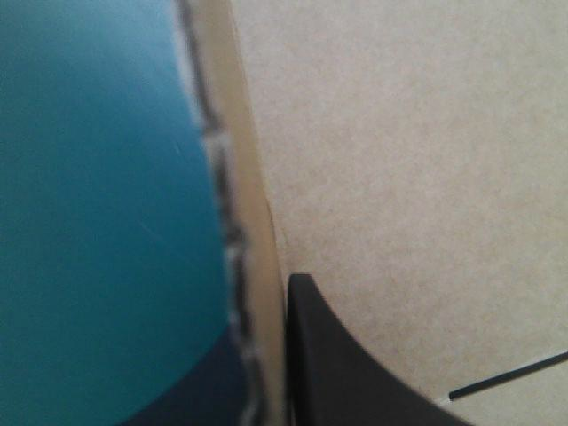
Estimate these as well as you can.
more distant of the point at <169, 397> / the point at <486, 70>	the point at <486, 70>
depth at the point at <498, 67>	182 mm
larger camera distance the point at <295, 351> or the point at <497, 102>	the point at <497, 102>
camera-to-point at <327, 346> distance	81 mm
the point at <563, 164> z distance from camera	182 mm
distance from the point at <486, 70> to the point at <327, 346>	149 mm
